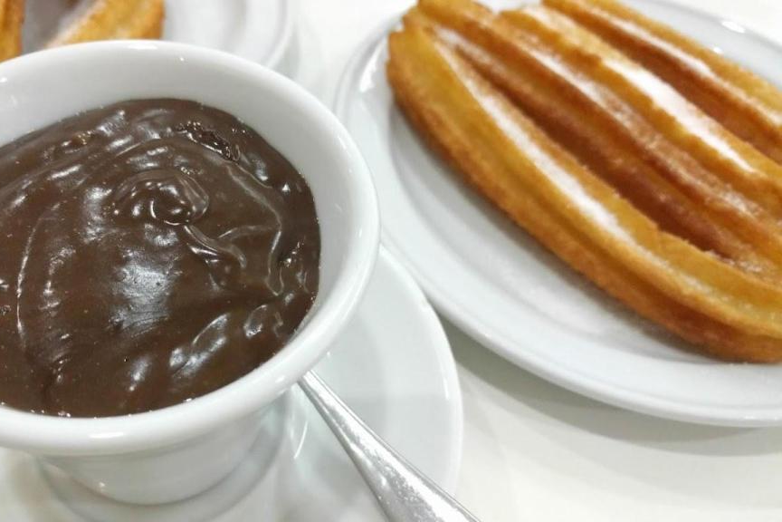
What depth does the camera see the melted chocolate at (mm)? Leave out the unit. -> 179
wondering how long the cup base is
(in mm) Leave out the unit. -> 49
